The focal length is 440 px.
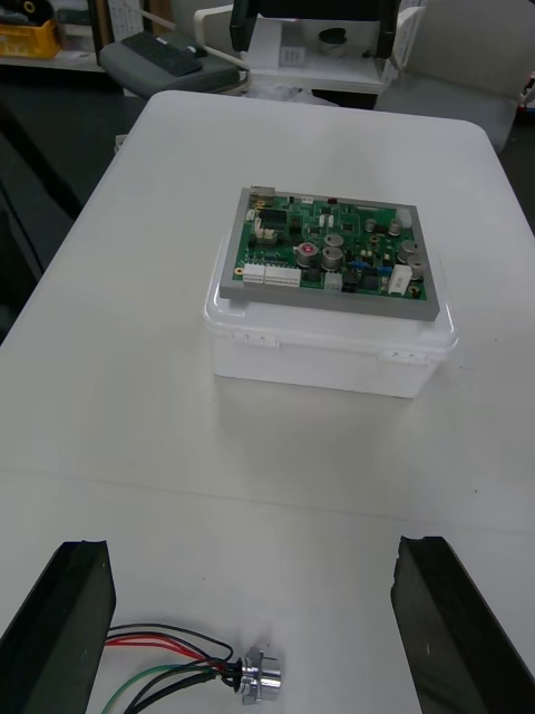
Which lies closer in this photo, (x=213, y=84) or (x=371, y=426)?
(x=371, y=426)

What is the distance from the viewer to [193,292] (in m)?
0.57

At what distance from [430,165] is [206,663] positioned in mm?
857

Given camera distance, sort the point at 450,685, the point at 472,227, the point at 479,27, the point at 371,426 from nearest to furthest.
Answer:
the point at 450,685 < the point at 371,426 < the point at 472,227 < the point at 479,27

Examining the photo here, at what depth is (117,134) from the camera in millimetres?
2115

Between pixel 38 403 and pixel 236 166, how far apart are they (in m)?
0.53

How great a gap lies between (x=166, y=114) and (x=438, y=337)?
772mm

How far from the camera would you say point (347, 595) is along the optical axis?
1.201 feet

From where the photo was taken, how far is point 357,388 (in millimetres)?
478

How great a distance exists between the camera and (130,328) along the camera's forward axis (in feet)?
1.74

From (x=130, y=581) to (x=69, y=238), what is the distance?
1.579 feet

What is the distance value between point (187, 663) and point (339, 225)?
0.40m

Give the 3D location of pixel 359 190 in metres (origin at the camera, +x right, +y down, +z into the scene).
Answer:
(0.164, -0.284, 0.749)

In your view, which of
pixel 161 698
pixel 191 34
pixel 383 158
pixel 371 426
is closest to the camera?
pixel 161 698

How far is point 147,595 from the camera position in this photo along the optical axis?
1.174ft

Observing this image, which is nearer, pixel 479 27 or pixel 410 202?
pixel 410 202

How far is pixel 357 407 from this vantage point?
1.573 feet

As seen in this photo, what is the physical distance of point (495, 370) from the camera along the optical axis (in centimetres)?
52.5

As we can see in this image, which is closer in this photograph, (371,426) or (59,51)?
(371,426)

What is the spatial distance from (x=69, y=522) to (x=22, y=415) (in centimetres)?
13.1

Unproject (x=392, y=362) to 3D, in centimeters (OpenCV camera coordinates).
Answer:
(12.5, 0.6, 42.5)

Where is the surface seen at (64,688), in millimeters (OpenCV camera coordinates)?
(-39, 66, 85)

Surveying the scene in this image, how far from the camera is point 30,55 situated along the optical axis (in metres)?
2.24
